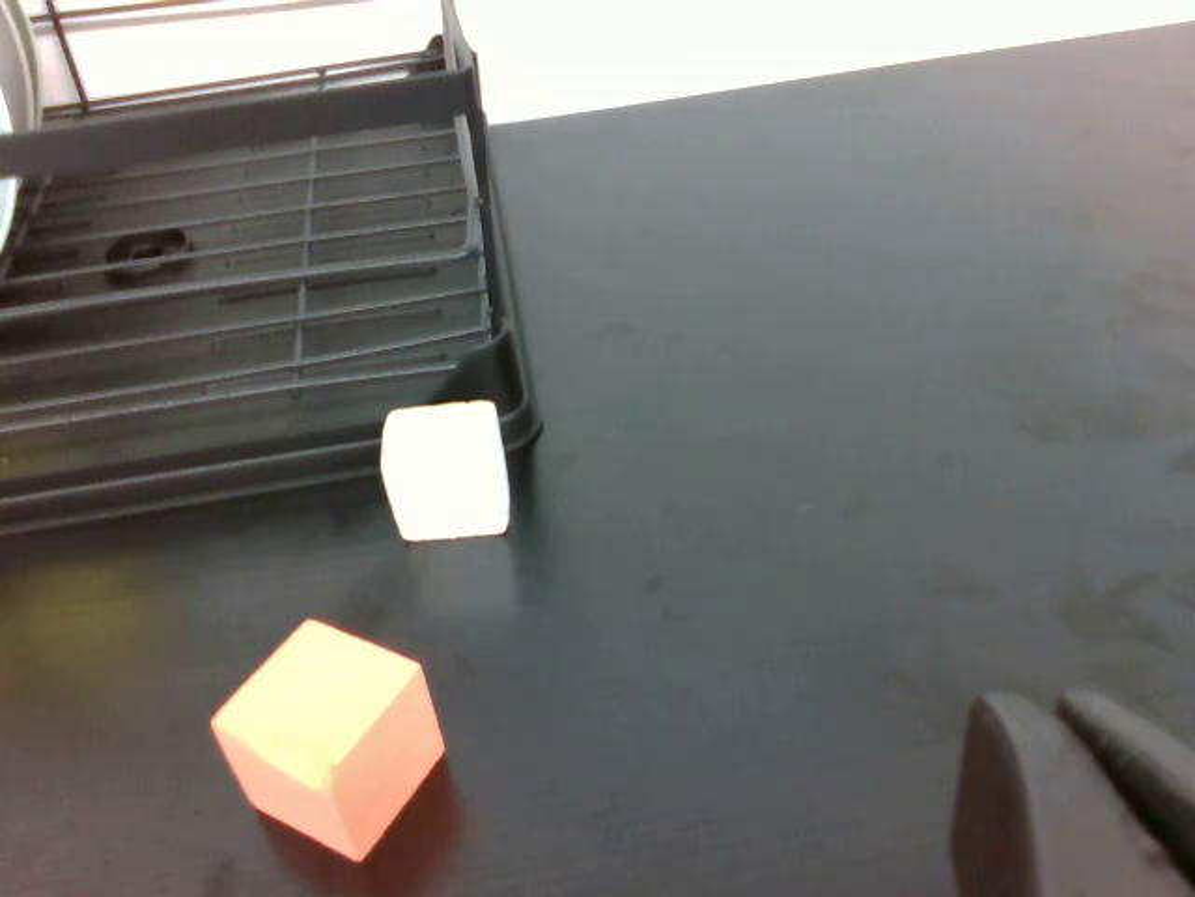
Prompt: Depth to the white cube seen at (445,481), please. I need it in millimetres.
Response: roughly 375 millimetres

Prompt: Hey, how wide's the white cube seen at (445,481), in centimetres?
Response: roughly 3.9 centimetres

